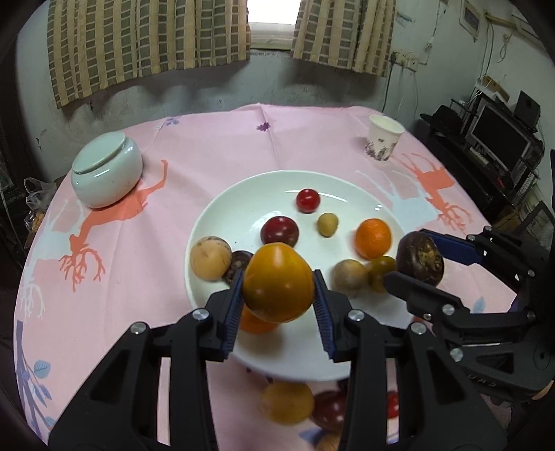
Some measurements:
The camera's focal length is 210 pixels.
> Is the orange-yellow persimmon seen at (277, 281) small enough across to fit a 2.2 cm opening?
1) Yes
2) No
2) No
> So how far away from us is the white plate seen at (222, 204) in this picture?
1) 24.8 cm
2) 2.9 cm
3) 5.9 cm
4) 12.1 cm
1) 24.8 cm
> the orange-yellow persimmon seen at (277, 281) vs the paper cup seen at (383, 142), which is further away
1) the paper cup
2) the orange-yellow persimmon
1) the paper cup
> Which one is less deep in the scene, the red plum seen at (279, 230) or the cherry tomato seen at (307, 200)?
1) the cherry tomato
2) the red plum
2) the red plum
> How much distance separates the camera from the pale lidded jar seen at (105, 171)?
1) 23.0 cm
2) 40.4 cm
1) 23.0 cm
